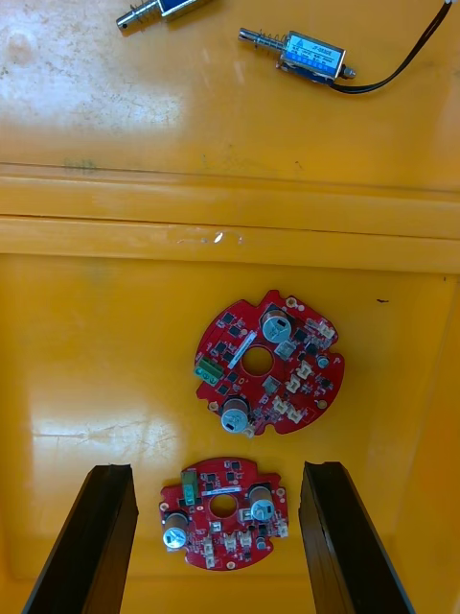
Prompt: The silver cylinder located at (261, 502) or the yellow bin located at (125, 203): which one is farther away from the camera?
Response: silver cylinder

